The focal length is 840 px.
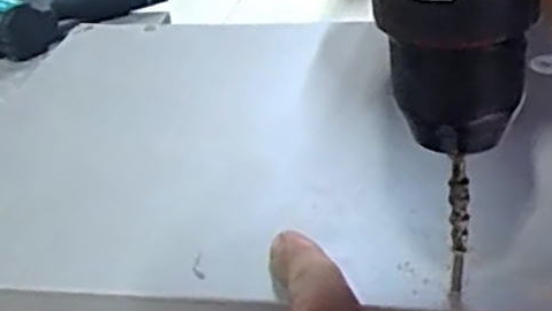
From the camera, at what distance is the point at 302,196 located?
1.166ft

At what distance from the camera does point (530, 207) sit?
0.33 metres

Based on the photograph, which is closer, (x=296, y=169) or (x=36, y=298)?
(x=36, y=298)

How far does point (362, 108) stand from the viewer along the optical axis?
416mm

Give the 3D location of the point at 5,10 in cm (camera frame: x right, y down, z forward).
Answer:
(-24.7, -13.2, 76.2)

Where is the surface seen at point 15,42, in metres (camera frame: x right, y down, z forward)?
(-0.235, -0.102, 0.755)

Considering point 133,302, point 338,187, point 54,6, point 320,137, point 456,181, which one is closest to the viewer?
point 456,181

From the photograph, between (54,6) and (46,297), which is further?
(54,6)

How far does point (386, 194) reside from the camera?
35.0 cm

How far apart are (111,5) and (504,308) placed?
2.076 ft

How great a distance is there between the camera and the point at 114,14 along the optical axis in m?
0.84

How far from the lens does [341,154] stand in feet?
1.25

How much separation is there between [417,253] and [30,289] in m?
0.14

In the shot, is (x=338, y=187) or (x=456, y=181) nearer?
(x=456, y=181)

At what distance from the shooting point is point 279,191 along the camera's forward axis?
1.194 ft

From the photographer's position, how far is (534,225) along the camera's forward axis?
1.055 ft

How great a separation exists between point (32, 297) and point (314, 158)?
0.454 feet

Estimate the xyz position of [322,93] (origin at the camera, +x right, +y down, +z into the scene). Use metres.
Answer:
(0.024, -0.032, 0.436)

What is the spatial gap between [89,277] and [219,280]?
0.05 metres

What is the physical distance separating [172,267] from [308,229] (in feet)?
0.18

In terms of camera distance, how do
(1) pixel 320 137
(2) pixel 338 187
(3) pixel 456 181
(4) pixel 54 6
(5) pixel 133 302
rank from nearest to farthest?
1. (3) pixel 456 181
2. (5) pixel 133 302
3. (2) pixel 338 187
4. (1) pixel 320 137
5. (4) pixel 54 6

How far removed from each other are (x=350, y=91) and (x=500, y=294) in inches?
6.55

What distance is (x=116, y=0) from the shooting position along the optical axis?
2.740 ft
